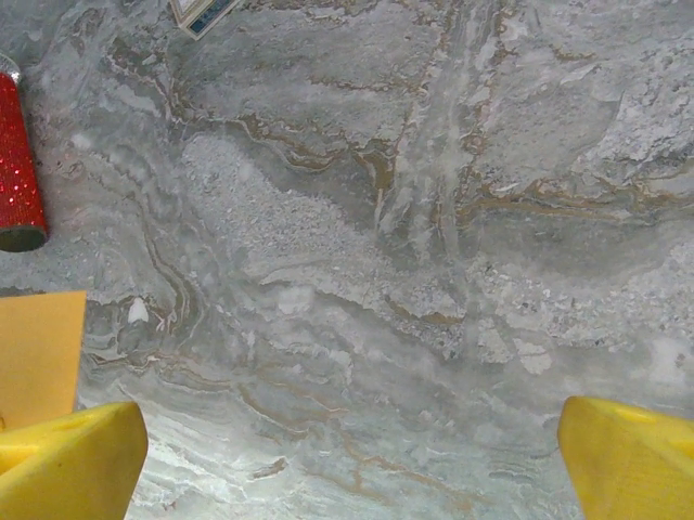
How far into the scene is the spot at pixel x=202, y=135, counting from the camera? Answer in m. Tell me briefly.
Somewhere near 0.297 m.
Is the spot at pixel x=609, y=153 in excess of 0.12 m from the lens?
yep
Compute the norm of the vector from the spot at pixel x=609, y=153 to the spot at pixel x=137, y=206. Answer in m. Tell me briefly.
They're about 0.305 m apart.
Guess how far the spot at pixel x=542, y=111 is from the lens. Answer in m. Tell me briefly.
Its depth is about 0.193 m.
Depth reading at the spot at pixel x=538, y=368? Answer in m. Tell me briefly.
Its depth is about 0.177 m.
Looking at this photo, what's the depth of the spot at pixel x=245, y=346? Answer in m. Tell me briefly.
Around 0.249 m.
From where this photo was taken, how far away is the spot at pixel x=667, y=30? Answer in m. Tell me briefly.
Around 0.175 m.
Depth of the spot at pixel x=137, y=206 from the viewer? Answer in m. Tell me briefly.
0.318 m or so.
